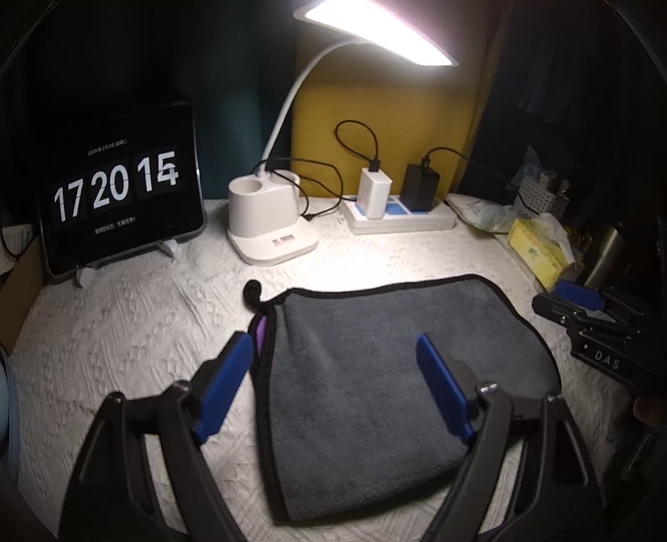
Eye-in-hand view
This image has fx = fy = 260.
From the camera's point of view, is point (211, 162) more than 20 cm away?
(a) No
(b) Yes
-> b
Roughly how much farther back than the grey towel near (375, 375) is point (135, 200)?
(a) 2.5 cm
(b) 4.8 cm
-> b
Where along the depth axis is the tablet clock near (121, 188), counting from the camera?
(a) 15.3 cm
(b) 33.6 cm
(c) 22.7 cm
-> c
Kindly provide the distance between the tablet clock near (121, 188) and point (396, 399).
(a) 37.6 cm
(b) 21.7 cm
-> a
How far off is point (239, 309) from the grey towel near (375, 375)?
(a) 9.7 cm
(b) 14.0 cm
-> b
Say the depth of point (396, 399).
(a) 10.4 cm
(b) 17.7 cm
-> b
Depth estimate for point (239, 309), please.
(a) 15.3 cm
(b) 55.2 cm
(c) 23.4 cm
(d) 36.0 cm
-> c
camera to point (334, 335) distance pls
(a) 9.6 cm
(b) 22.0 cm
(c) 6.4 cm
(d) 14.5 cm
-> b
